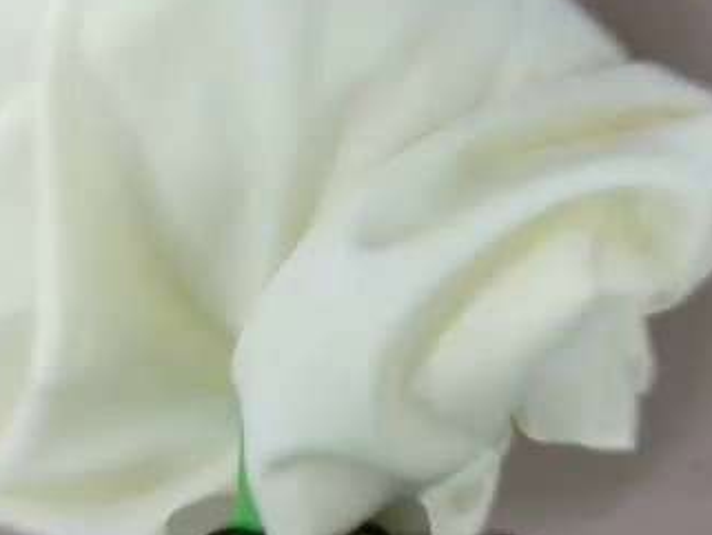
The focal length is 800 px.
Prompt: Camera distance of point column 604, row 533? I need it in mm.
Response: ~233 mm

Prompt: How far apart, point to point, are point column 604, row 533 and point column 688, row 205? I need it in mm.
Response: ~157 mm

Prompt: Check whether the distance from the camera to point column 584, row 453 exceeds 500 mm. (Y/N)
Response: N

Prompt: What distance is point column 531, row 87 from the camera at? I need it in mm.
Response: ~111 mm

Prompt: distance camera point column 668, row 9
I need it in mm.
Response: ~153 mm

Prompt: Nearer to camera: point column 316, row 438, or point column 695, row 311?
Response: Point column 316, row 438

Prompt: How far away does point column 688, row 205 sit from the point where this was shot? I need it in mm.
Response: ~108 mm

